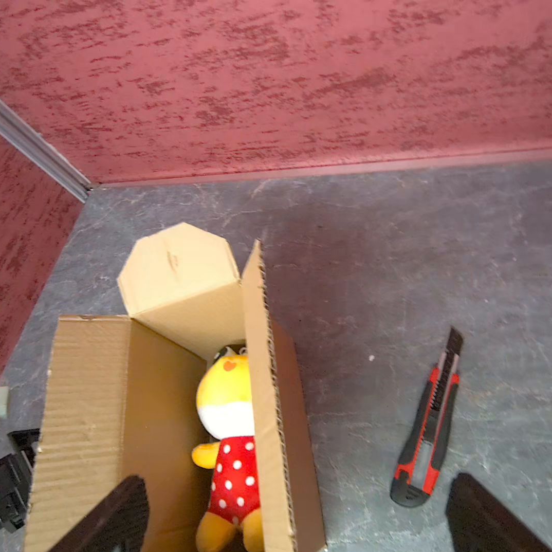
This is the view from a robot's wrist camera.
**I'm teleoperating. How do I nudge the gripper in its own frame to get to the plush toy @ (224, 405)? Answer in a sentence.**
The TCP reaches the plush toy @ (224, 405) after a tool-frame translation of 2.7 inches to the left, 6.8 inches down and 8.7 inches forward.

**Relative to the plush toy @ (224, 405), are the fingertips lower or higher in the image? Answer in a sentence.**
In the image, the fingertips appear lower than the plush toy @ (224, 405).

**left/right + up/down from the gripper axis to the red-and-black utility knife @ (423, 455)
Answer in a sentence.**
Move 5.5 inches to the right and 8.3 inches down.

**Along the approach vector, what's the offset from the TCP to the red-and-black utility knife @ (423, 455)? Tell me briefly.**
Approximately 7.6 inches.

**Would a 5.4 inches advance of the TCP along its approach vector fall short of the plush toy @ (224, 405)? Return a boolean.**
true

